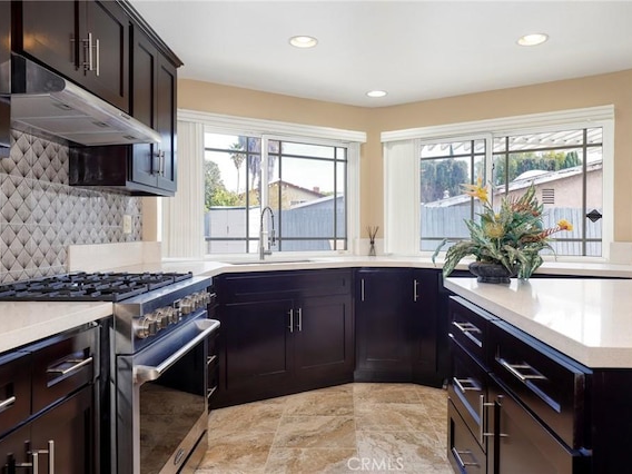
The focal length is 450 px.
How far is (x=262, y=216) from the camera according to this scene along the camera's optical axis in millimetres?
3636

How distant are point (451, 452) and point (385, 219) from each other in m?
2.29

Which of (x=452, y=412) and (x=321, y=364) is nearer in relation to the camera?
(x=452, y=412)

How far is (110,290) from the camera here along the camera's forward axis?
1.57m

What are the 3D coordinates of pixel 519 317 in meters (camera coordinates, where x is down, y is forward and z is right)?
(0.23, 1.25, 0.57)

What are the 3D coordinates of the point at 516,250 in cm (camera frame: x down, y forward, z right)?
(6, 185, 83)

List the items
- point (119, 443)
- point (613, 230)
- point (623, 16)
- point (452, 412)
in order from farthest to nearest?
1. point (613, 230)
2. point (623, 16)
3. point (452, 412)
4. point (119, 443)

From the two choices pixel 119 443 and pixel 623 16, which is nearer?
pixel 119 443

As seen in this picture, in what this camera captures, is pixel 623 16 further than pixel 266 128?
No

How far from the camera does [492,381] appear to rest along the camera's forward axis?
148 centimetres

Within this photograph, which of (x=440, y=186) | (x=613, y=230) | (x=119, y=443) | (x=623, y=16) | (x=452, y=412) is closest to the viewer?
(x=119, y=443)

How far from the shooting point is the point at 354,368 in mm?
3429

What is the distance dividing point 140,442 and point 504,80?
3.36 m

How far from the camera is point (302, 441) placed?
2.49 meters

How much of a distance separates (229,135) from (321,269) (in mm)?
1329

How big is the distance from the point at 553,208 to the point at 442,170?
936 mm

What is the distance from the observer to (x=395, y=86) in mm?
3532

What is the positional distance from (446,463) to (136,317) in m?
1.71

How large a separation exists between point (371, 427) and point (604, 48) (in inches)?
109

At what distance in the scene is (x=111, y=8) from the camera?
1.95 meters

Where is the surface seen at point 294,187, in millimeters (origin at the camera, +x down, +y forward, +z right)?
(-429, 3876, -188)

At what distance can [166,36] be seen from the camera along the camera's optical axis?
2.66 metres

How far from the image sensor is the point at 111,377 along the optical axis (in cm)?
146
